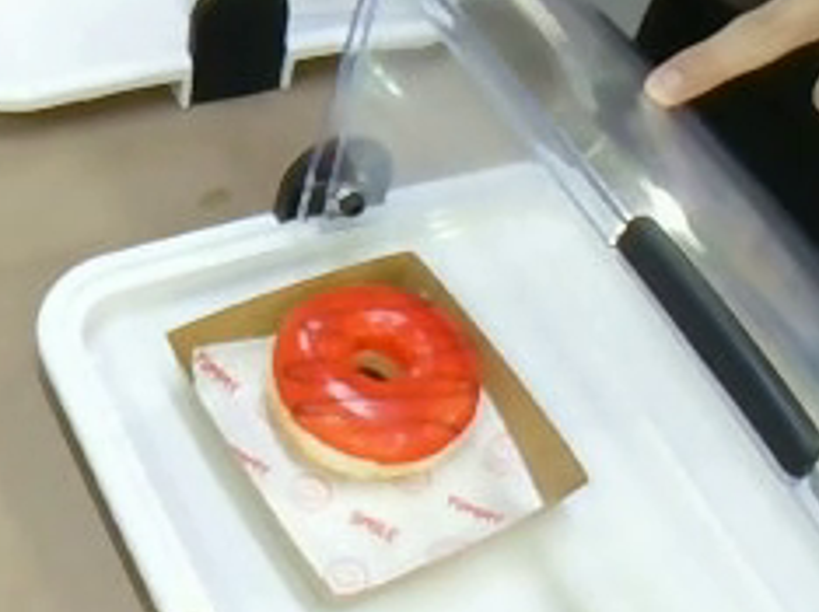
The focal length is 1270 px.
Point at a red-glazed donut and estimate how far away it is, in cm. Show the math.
Pixel: (379, 382)
Edges: (271, 381), (481, 381)
Size in pixels = 481 − 271 = 210 px
Real size ≈ 8.9 cm
Depth = focal length × real size / size in pixels = 1270 × 8.9 / 210 = 53.8 cm
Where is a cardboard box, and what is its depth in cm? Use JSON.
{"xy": [551, 463], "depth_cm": 53.4}
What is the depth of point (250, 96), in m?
0.667
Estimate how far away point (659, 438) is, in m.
0.576
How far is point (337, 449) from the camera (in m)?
0.514
